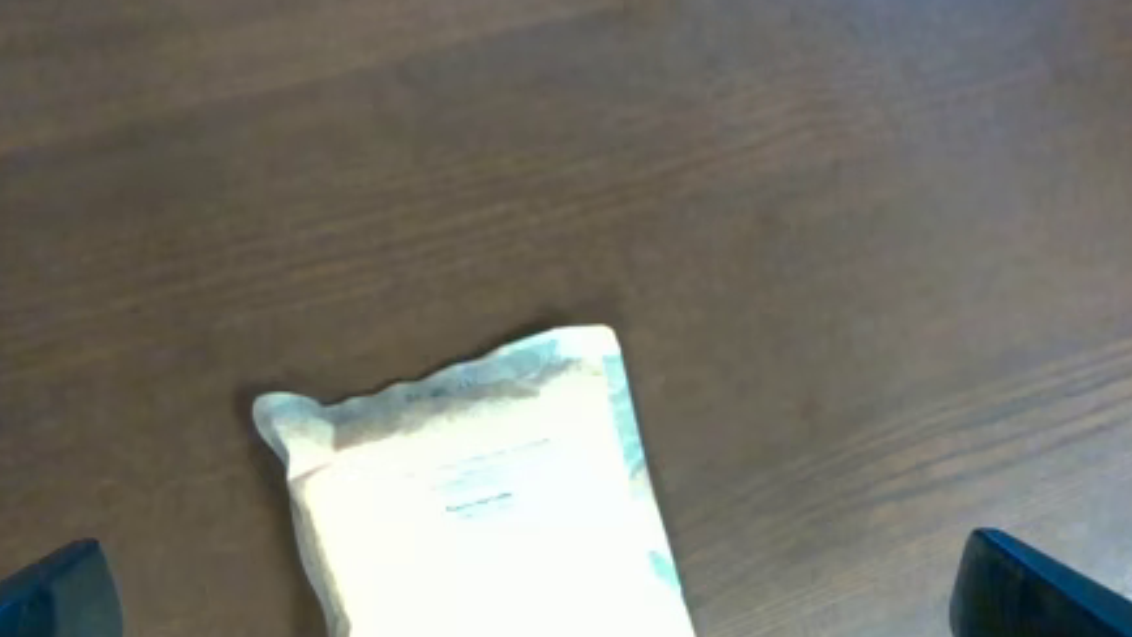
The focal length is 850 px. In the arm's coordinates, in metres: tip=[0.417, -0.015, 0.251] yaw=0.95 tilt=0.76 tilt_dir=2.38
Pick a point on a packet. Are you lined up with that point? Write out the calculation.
Packet: at (478, 520)
Going straight down, the gripper lands at: (454, 551)
Error right in the picture ≈ 0.009 m
Error up in the picture ≈ 0.011 m
Picture right, in the arm's axes = (cos(yaw), sin(yaw)) = (cos(0.95), sin(0.95)) = (0.582, 0.813)
Picture up, in the arm's axes = (-sin(yaw), cos(yaw)) = (-0.813, 0.582)
Move = error right × picture right + error up × picture up = 0.009 × (0.582, 0.813) + 0.011 × (-0.813, 0.582) = (-0.004, 0.014) m
Goal = tip + move = (0.417, -0.015) + (-0.004, 0.014) = (0.413, -0.001) m
Length of the move = √((-0.004)² + 0.014²) = 0.015 m
Lined up (within 0.02 m)? 0.015 < 0.02, so yes
